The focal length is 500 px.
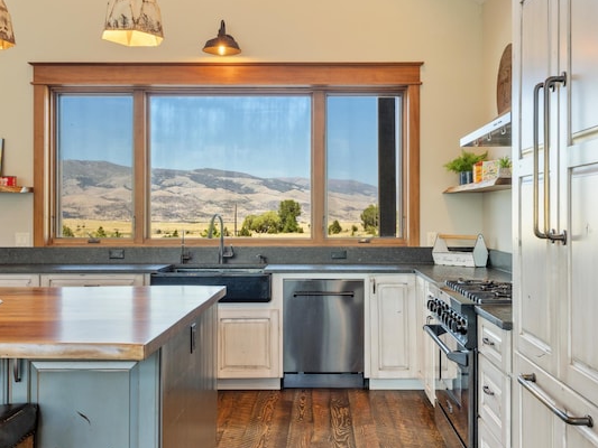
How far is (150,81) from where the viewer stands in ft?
13.7

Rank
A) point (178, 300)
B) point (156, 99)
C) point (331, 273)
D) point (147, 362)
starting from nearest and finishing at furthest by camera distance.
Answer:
point (147, 362) → point (178, 300) → point (331, 273) → point (156, 99)

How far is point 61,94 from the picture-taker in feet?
14.3

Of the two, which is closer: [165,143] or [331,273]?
[331,273]

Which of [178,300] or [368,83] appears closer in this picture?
[178,300]

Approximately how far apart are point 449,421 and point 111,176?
3.30 metres

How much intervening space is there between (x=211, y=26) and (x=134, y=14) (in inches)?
79.5

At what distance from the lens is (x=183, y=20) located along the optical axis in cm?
416

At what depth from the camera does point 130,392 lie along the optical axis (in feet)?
5.40

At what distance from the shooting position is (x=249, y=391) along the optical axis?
3.76 m

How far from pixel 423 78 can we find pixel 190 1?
2.04m

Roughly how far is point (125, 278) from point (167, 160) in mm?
1155

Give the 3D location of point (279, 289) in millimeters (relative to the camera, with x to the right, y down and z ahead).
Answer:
(-137, 477, 3693)

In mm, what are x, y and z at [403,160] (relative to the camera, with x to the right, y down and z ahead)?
(887, -539, 4216)

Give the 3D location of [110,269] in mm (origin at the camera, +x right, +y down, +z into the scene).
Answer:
(-1360, 327, 3714)

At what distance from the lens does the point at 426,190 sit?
4.10 meters

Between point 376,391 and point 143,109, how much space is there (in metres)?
2.96

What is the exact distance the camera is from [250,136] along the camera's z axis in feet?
14.2

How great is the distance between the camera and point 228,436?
2982 millimetres

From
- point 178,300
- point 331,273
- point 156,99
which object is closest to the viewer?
point 178,300

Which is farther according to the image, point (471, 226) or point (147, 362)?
point (471, 226)

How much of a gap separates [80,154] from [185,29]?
4.60 feet

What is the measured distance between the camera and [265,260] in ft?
13.7
